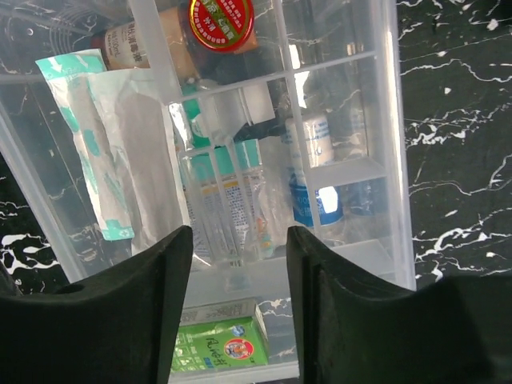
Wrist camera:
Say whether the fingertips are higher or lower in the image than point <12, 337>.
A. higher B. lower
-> A.
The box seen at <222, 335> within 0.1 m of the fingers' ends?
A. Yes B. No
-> A.
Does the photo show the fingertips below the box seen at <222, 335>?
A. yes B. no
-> B.
